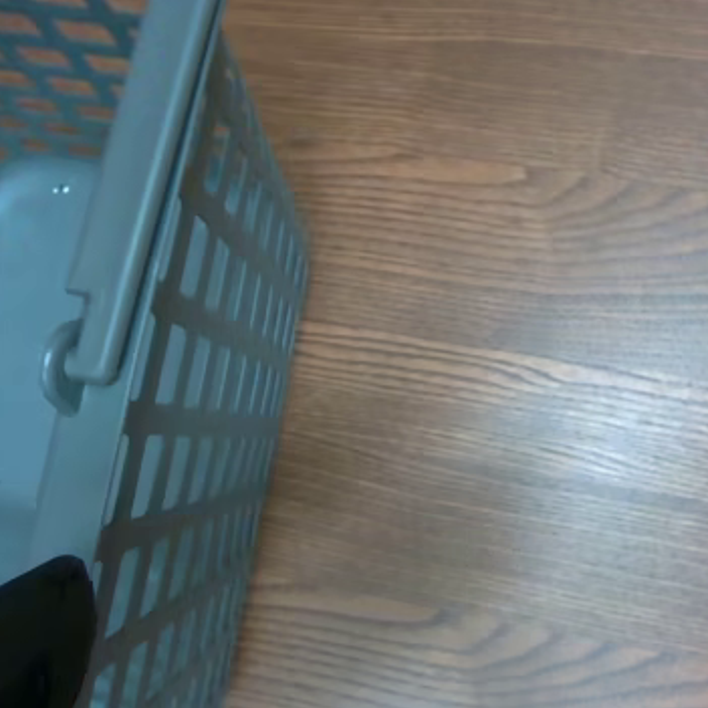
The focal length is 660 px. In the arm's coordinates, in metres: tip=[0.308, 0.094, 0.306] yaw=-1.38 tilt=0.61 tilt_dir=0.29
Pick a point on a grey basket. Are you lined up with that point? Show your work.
Grey basket: at (45, 267)
Going straight down, the gripper lands at: (462, 494)
Error right in the image ≈ -0.282 m
Error up in the image ≈ 0.148 m
Image right, in the arm's axes = (cos(yaw), sin(yaw)) = (cos(-1.38), sin(-1.38)) = (0.190, -0.982)
Image up, in the arm's axes = (-sin(yaw), cos(yaw)) = (0.982, 0.190)
Move = error right * image right + error up * image up = -0.282 * (0.190, -0.982) + 0.148 * (0.982, 0.190) = (0.092, 0.305) m
Target = tip + move = (0.308, 0.094) + (0.092, 0.305) = (0.400, 0.399) m
Length of the move = sqrt(0.092^2 + 0.305^2) = 0.319 m
Lined up (within 0.02 m)? 0.319 >= 0.02, so no
